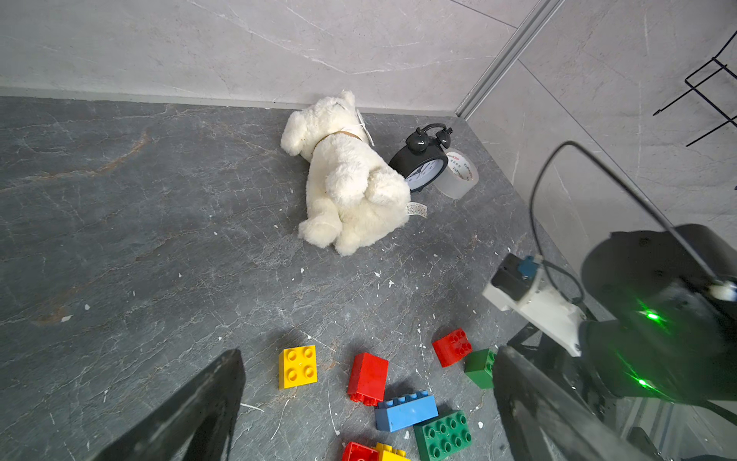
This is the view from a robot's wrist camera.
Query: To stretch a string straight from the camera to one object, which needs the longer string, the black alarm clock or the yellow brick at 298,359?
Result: The black alarm clock
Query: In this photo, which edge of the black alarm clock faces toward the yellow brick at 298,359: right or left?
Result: Left
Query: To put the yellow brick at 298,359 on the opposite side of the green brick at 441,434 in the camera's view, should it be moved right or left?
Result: Right
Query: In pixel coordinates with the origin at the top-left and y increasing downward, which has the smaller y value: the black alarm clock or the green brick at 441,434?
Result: The black alarm clock
